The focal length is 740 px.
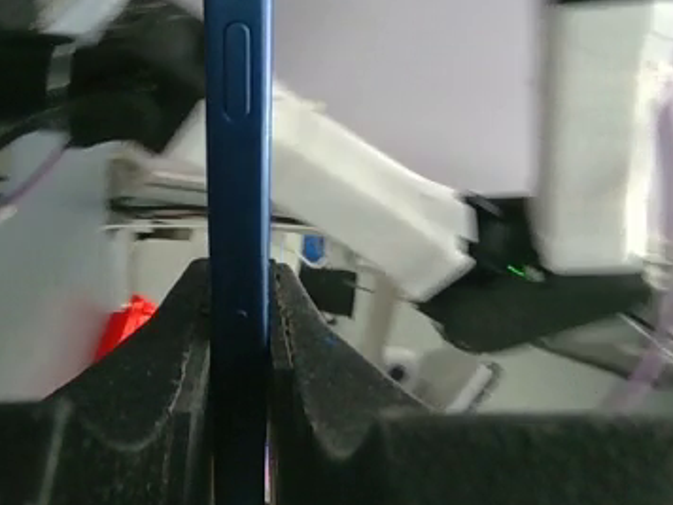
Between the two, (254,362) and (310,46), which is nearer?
(254,362)

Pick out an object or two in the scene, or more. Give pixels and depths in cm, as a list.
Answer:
- blue phone (239, 67): 9.2 cm

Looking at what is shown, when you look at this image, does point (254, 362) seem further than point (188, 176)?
No

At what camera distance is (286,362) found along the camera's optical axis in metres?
0.096

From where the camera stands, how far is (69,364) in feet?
2.308

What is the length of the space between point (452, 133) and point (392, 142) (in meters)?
0.061

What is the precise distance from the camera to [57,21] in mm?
547

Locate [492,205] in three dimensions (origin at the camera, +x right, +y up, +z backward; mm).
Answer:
(96, 30, -474)

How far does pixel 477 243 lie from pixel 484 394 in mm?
325

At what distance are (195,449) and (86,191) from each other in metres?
0.642

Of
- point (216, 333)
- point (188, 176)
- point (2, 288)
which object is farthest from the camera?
point (188, 176)

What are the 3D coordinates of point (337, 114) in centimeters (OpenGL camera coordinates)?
(0.0, 14.1, -75.4)

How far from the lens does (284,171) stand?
0.427 m

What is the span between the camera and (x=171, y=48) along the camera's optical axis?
399mm

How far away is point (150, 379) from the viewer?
0.086 m

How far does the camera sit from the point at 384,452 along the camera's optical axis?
0.136ft

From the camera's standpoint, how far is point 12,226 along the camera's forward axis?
1.710 feet

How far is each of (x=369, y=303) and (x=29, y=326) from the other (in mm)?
409
